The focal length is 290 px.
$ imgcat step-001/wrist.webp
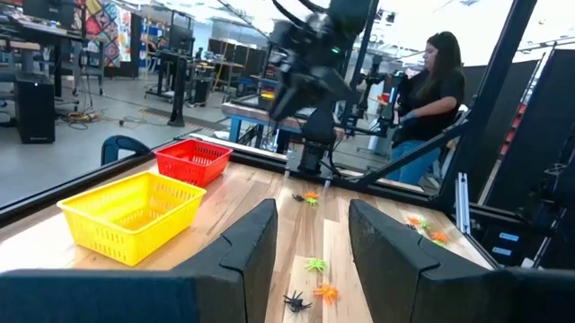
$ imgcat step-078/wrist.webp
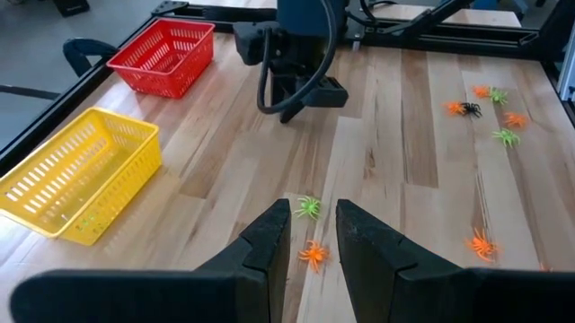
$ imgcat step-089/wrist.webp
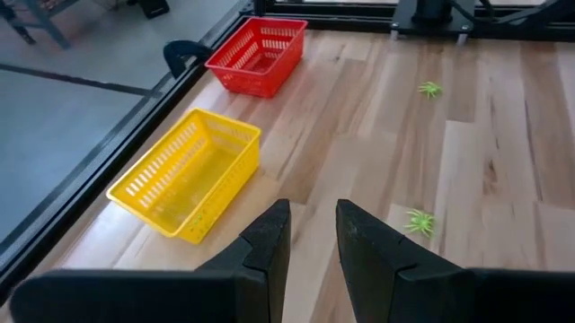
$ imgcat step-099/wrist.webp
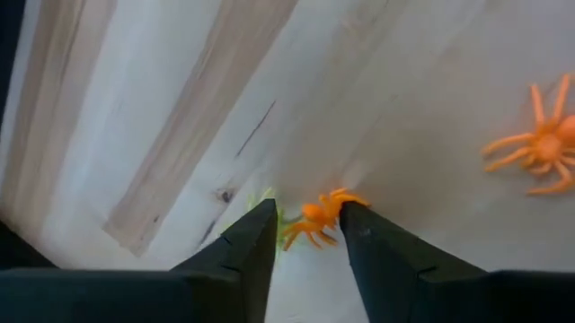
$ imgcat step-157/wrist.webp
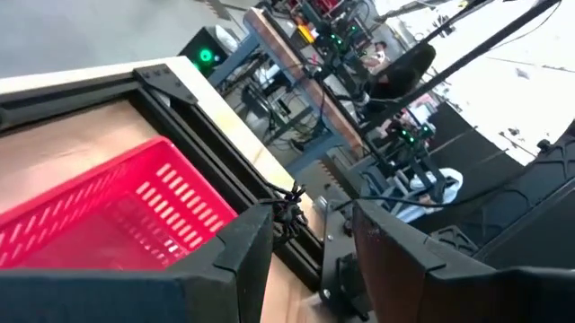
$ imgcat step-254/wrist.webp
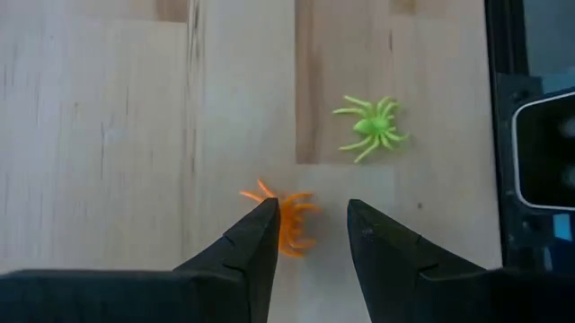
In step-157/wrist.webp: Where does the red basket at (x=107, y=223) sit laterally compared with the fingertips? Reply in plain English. Something like 144 millimeters left.
